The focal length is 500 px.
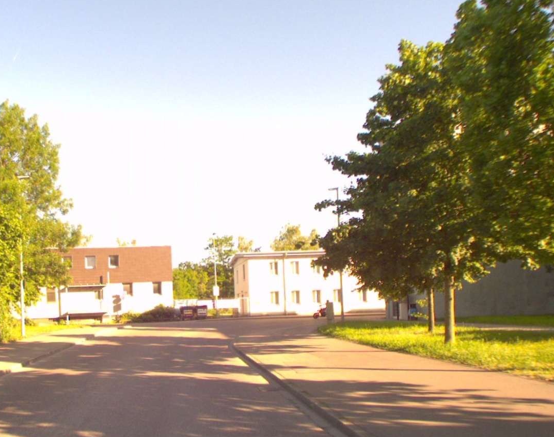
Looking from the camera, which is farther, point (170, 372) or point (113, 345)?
point (113, 345)

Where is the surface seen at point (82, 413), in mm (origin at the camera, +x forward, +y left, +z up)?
(6507, 2786, -2753)

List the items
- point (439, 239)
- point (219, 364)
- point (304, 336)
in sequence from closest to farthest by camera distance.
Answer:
point (219, 364) < point (439, 239) < point (304, 336)

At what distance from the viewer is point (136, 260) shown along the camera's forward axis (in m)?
48.7

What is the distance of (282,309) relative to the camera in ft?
173

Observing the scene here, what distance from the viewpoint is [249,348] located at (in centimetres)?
1585

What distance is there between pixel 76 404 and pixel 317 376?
184 inches

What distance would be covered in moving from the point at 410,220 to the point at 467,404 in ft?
20.2

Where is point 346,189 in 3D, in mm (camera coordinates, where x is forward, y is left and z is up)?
(16144, -1893, 738)

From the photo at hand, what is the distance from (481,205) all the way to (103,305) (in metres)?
42.6

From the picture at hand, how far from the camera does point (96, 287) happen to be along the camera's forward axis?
4693 centimetres

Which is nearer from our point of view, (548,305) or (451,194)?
(451,194)

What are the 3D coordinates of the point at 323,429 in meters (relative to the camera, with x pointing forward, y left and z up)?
(6.11, -0.56, -2.57)

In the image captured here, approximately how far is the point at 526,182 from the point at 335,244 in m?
5.44

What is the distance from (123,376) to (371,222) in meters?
6.58

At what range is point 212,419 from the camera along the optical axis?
21.0 feet

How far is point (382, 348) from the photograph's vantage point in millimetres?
14538

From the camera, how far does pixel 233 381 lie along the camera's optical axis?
31.8 feet

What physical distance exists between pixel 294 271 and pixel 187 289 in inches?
1108

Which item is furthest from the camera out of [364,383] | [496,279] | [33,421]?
[496,279]

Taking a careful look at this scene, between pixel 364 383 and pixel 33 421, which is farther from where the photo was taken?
pixel 364 383

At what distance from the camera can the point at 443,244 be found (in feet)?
41.4

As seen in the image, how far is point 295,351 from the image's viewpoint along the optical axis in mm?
14373
